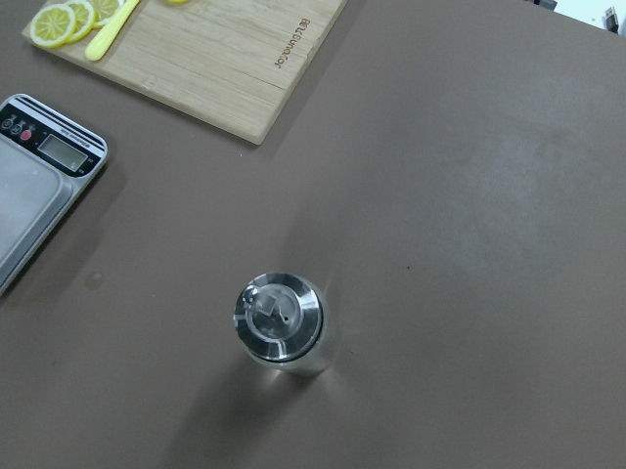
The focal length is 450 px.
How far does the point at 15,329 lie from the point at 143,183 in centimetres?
18.9

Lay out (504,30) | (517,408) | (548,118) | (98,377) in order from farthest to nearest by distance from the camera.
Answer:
(504,30) > (548,118) > (98,377) > (517,408)

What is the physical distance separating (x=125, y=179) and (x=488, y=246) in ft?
1.237

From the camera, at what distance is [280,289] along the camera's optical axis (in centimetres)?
26.1

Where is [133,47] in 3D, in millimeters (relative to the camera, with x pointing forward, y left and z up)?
(515, 206, 212)

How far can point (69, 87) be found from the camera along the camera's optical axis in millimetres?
524

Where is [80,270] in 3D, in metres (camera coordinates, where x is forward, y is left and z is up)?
(0.455, 0.235, -0.037)

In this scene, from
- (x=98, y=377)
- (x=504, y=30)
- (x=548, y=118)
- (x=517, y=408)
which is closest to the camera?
(x=517, y=408)

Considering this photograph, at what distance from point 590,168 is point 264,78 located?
13.57 inches

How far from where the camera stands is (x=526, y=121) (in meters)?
0.466

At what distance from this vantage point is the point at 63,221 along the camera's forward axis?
0.473 meters

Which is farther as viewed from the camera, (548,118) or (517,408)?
(548,118)

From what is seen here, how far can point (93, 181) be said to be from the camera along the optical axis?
485 mm

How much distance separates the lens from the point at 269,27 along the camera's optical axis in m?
0.508

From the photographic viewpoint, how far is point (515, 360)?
1.308 ft

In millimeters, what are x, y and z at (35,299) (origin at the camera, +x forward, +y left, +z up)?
(449, 277, -66)

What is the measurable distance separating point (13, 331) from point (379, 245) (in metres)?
0.368

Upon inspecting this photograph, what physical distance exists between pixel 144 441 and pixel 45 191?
0.257m

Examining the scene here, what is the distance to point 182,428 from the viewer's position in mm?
403

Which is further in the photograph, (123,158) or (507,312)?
(123,158)

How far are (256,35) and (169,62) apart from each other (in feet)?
0.333

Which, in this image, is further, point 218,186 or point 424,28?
point 424,28

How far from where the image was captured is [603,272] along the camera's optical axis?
16.37 inches
